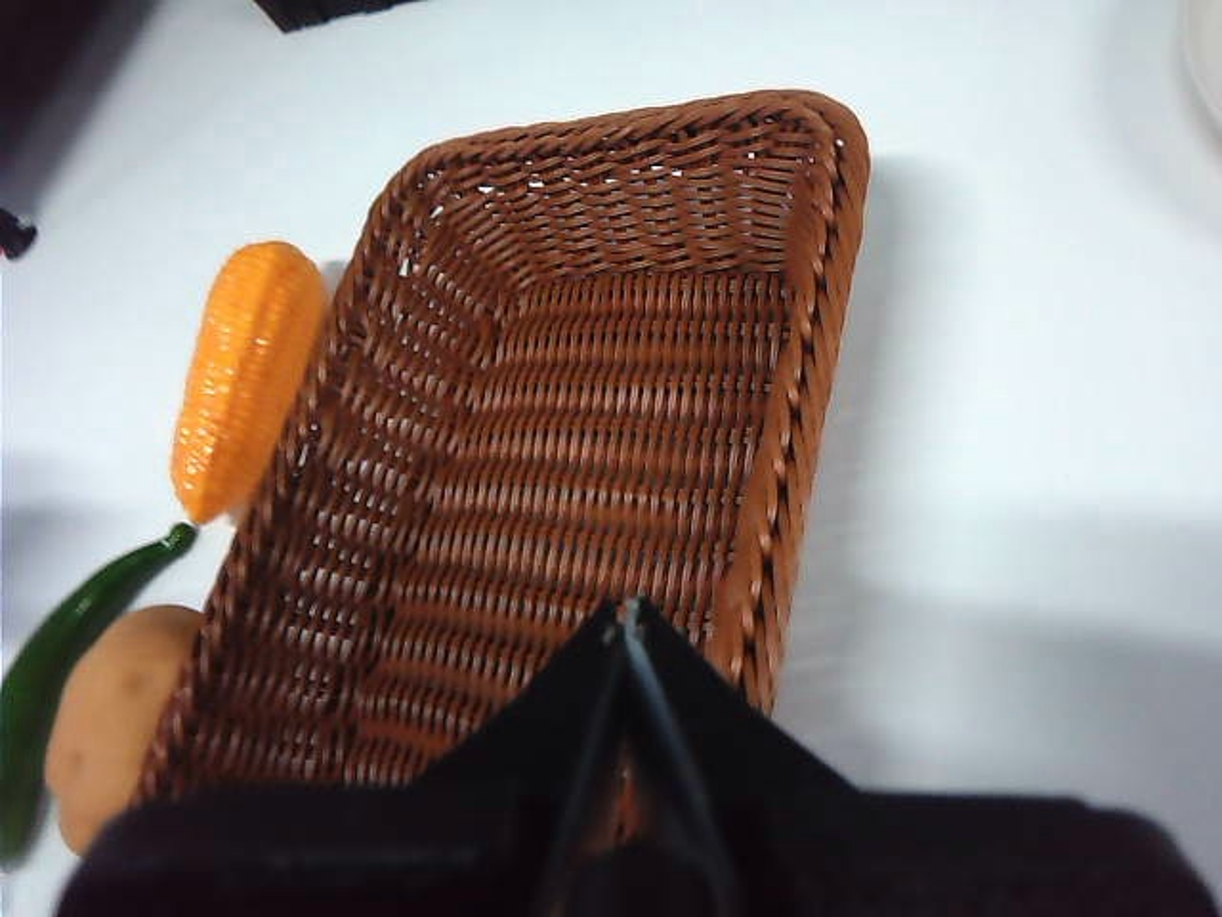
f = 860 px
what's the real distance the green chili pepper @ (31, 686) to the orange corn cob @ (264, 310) They're about 19.1 cm apart.
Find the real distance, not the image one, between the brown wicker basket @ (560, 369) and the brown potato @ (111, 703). My estimate is 19.8 cm.
